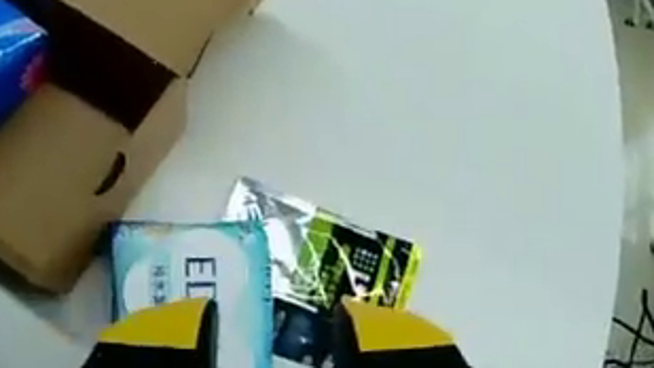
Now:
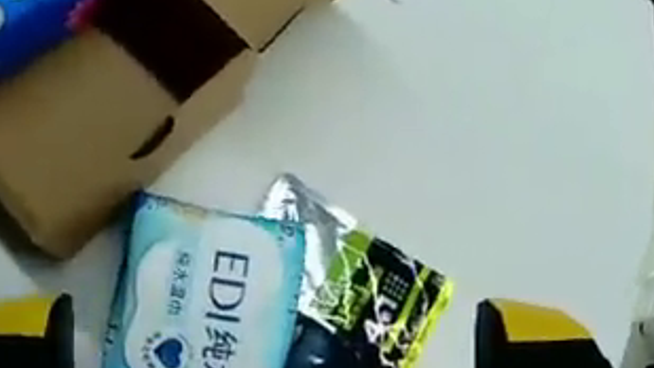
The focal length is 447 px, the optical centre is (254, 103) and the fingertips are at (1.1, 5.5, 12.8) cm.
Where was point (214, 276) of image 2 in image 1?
[188, 280]
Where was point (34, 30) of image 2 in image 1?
out of view
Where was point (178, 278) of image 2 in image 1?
[158, 288]
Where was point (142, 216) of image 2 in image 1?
[119, 242]
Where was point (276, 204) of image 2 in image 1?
[237, 207]
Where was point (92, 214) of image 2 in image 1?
[79, 249]
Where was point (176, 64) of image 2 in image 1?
[124, 101]
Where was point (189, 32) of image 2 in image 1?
[128, 71]
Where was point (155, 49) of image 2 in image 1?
[103, 92]
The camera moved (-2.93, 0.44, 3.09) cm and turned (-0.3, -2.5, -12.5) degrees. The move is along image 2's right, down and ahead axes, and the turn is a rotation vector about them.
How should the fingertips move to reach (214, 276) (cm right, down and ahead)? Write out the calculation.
Same point in image 1: (188, 280)
Lens distortion: too large to triangulate
Depth by eye ≈ 21.8 cm
Right of the camera ≈ -2.1 cm
Down from the camera ≈ 8.9 cm
Offset = (right, down, depth) - fingertips = (-2.1, 8.9, 21.8) - (1.1, 5.5, 12.8) = (-3.2, 3.4, 9.0) cm
Between the fingers? no
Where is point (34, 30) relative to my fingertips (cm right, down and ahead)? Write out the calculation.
Same point in image 1: out of view, so can't triangulate
Depth by eye ≈ 28.2 cm
Right of the camera ≈ -15.3 cm
Down from the camera ≈ -5.1 cm
Offset = (right, down, depth) - fingertips = (-15.3, -5.1, 28.2) - (1.1, 5.5, 12.8) = (-16.4, -10.6, 15.4) cm
Between the fingers? no
